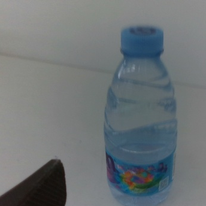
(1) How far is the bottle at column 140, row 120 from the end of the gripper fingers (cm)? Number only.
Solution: 9.1
